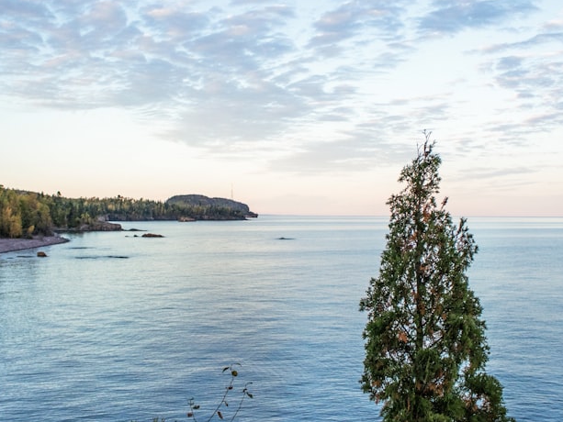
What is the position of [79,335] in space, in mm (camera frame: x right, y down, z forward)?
(-18133, 11222, 49218)

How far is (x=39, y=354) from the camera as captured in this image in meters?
42.4

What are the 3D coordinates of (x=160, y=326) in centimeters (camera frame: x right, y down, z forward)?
(-1164, 1113, 5255)

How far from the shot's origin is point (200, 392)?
3293 centimetres

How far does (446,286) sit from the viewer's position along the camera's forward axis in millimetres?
13884

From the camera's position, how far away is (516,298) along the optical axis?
219 ft

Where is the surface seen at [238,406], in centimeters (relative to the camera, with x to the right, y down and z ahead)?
(-249, 1139, 3160)

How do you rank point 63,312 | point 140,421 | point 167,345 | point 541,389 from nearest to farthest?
point 140,421 → point 541,389 → point 167,345 → point 63,312

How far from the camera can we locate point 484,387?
13.5m

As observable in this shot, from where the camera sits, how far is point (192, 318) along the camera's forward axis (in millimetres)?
55788

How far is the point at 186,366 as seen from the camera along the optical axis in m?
38.3

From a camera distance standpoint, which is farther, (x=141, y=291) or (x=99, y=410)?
(x=141, y=291)

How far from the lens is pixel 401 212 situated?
14.5 metres

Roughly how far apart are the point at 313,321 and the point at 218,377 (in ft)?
63.6

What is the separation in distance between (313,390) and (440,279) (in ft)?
71.8

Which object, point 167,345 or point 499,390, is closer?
point 499,390

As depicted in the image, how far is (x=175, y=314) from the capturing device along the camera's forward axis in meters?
58.8

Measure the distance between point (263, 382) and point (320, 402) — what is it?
17.3 ft

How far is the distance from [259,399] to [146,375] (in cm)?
830

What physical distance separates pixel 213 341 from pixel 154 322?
1080cm

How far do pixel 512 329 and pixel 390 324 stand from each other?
40316 millimetres

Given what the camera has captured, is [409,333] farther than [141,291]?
No

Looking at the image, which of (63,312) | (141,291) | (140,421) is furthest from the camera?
(141,291)
